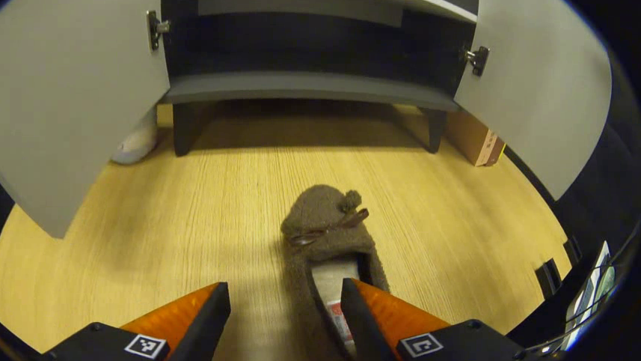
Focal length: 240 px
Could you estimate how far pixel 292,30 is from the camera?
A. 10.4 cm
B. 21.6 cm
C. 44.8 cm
C
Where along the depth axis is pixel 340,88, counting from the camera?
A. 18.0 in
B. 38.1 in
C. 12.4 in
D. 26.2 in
C
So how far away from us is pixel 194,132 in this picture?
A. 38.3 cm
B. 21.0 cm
A
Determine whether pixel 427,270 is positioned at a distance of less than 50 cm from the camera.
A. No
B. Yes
B
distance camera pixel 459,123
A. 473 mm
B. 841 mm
A
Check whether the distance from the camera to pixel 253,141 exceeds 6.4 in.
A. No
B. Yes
B
